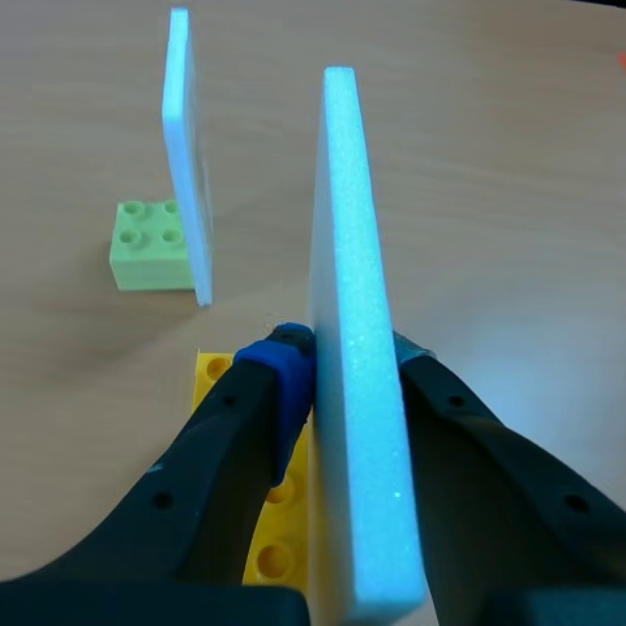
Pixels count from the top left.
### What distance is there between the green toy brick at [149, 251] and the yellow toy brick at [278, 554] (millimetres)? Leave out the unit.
122

